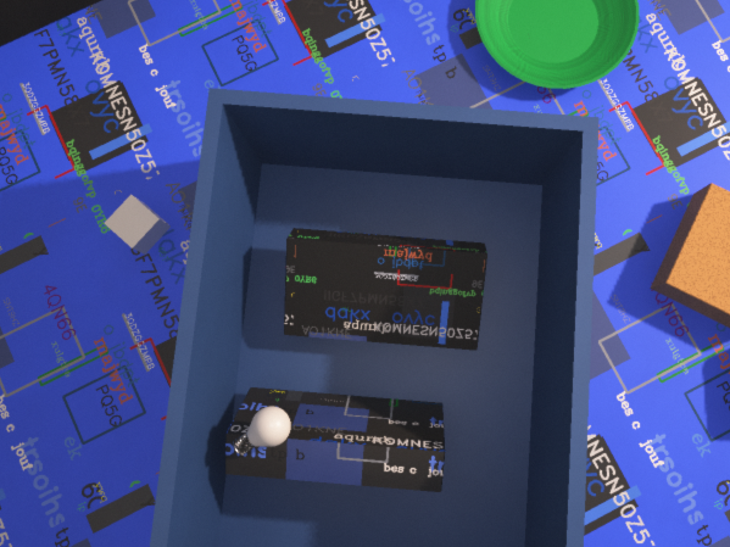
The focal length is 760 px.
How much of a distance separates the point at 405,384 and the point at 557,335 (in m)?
0.166

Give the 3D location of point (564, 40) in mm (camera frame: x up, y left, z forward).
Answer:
(235, -202, 748)

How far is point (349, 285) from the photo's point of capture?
672 millimetres

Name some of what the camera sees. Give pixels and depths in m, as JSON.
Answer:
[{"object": "plate", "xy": [557, 12], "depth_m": 0.752}, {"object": "box", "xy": [345, 440], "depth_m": 0.619}]

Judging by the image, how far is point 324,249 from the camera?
2.175 ft

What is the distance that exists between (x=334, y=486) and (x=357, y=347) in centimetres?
12.8

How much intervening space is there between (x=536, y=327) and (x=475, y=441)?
120 millimetres

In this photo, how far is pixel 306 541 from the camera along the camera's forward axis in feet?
2.288

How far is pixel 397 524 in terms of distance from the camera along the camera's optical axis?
0.695 meters

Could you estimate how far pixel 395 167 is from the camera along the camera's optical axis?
71.5 cm

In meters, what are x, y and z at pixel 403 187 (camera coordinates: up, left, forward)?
(0.085, -0.038, 0.737)

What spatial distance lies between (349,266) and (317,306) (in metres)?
0.048

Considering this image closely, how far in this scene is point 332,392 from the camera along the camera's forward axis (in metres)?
0.714

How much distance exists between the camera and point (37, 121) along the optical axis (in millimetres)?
766

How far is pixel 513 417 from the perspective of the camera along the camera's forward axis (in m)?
0.703
